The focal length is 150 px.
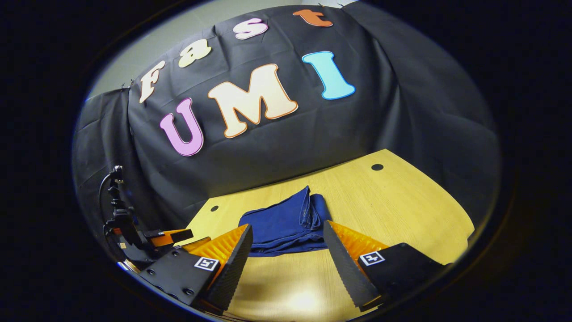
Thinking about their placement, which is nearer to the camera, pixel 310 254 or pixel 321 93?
pixel 310 254

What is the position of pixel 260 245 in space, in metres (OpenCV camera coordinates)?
(-0.075, 0.269, 0.359)

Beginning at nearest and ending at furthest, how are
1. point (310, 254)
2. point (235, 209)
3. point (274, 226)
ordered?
point (310, 254)
point (274, 226)
point (235, 209)

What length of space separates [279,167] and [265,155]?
0.312 ft

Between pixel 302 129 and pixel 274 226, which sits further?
pixel 302 129

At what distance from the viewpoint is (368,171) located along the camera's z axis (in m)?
0.55

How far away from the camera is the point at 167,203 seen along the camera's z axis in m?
0.78

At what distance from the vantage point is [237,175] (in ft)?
2.39

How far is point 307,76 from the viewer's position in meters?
0.52

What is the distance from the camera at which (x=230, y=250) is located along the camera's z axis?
90 millimetres

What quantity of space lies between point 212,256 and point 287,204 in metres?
0.46

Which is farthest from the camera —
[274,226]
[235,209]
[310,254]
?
[235,209]

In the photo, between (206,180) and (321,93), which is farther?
(206,180)

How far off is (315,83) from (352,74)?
197mm

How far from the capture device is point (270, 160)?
2.275 feet

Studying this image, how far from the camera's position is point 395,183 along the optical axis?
413mm

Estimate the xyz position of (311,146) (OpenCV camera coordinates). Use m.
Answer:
(0.121, -0.096, 0.663)

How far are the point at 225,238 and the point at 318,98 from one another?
2.105 ft

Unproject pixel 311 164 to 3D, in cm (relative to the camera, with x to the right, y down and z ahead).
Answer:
(12.5, -0.1, 70.3)

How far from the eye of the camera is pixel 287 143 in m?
0.66

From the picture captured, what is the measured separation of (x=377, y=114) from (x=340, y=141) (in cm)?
25.9

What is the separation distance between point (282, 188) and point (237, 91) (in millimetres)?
563

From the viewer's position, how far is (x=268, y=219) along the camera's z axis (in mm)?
471
